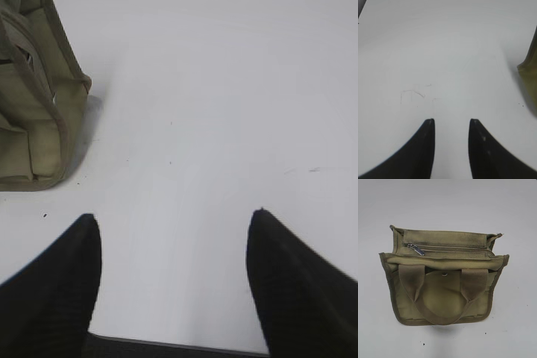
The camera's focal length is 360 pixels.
> Looking at the image, is the bag near (2, 104) situated on the gripper's left or right? Tell me briefly.
From what I can see, left.
> How much more forward travel do the fingers need to be level with the bag near (2, 104)? Report lengths in mm. Tell me briefly.
That'd be 254 mm.
